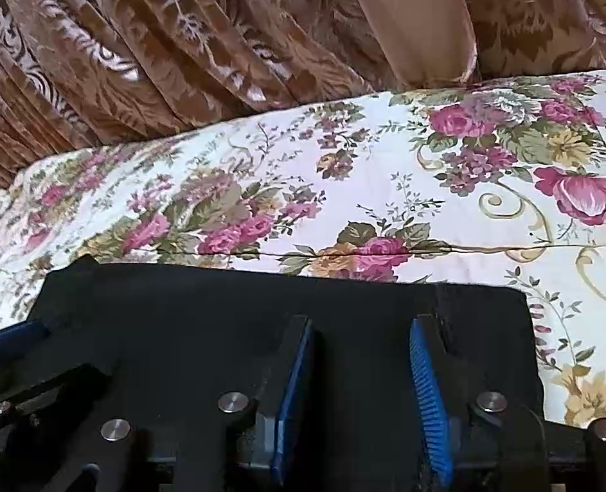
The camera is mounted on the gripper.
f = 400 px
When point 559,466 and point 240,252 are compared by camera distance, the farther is point 240,252.
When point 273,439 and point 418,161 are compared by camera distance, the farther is point 418,161.
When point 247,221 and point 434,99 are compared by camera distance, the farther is point 434,99.
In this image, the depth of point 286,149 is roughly 37 cm.
